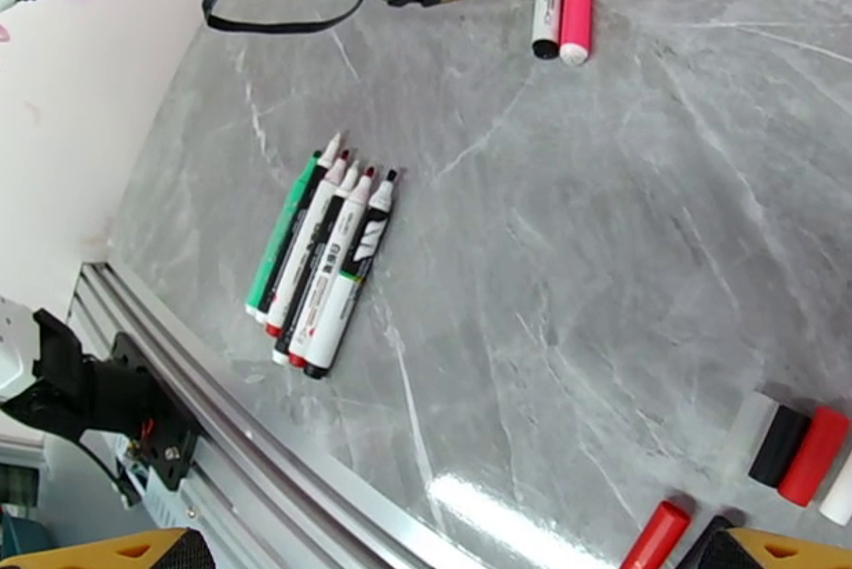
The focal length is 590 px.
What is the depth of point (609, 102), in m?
0.283
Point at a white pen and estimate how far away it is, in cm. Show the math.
Position in the image: (347, 284)
Edge pixels: (310, 376), (394, 170)
Span in pixels = √((394 - 310)² + (376 - 170)²) = 222 px
Physical span ≈ 13.4 cm
Depth = focal length × physical span / span in pixels = 590 × 13.4 / 222 = 35.6 cm
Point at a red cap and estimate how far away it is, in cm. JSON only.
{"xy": [669, 522], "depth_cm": 20.7}
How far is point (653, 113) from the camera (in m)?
0.268
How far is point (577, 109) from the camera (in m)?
0.293
